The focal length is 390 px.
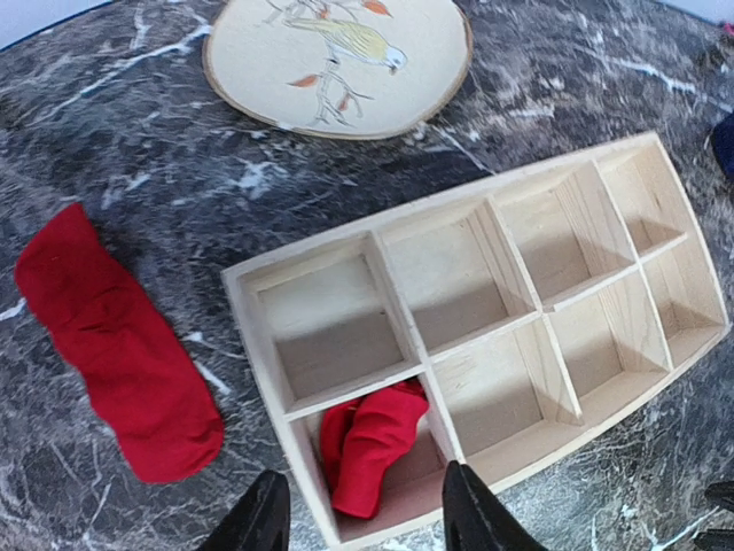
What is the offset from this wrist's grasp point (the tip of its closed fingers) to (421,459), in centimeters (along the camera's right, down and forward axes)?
(3.8, 6.2, 13.5)

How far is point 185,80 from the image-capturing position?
269mm

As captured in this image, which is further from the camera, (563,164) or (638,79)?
(638,79)

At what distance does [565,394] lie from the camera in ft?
0.662

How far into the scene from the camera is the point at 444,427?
0.186 m

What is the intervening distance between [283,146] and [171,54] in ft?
0.483

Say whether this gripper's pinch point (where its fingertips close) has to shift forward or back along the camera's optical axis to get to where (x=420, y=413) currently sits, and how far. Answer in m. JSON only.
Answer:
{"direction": "forward", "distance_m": 0.113}

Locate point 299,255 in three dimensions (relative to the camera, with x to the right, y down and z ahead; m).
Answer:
(-0.029, -0.011, 0.197)

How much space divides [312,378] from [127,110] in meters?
0.255

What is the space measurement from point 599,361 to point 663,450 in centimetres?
11.2

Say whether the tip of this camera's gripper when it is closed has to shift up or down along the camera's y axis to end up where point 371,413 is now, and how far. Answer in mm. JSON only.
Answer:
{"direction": "down", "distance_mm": 21}

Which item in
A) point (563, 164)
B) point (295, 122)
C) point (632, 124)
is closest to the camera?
point (563, 164)

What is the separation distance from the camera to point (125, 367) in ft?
0.724

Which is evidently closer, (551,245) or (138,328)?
(138,328)

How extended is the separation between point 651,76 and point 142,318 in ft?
1.687

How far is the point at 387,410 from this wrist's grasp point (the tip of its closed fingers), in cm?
11.0

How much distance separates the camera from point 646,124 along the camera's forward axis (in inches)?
11.15

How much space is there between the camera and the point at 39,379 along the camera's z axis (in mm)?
224

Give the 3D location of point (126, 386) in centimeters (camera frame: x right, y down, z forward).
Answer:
(-14.9, 7.0, 21.8)

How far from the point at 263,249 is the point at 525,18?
0.322m

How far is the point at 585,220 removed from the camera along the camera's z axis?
23.8 centimetres

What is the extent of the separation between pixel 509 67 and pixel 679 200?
0.174m

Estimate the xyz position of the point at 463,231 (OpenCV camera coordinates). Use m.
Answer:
(0.070, -0.030, 0.251)

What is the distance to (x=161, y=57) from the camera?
0.273 m

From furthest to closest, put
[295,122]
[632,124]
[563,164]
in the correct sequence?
1. [632,124]
2. [295,122]
3. [563,164]

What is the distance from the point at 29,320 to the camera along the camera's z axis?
0.760ft
